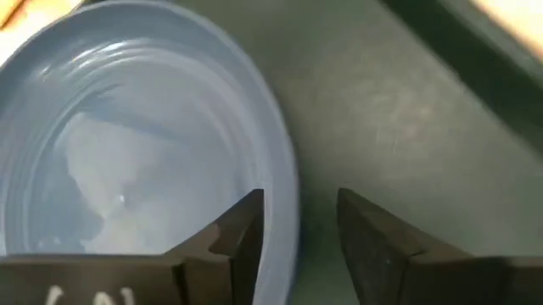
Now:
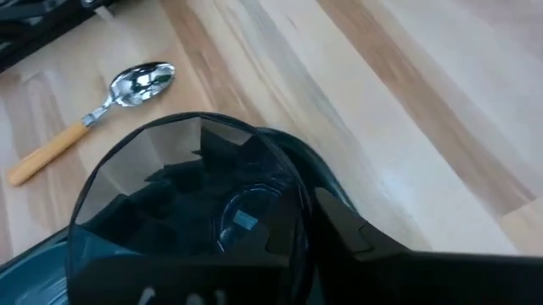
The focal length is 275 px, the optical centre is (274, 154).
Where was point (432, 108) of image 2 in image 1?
out of view
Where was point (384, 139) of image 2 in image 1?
out of view
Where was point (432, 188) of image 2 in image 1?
out of view
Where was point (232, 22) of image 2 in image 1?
out of view
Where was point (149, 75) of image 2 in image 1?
out of view
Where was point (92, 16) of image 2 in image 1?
out of view
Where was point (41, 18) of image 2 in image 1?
out of view
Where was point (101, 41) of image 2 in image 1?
out of view
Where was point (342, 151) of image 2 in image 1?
out of view
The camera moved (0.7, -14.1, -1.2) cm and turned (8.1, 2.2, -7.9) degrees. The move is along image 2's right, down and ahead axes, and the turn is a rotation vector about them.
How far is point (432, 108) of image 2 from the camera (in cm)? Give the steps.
Same point in image 1: out of view, so can't triangulate
Depth by eye ~ 20.7 cm
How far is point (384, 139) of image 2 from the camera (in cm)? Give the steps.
Same point in image 1: out of view, so can't triangulate
Depth by eye ~ 20.8 cm
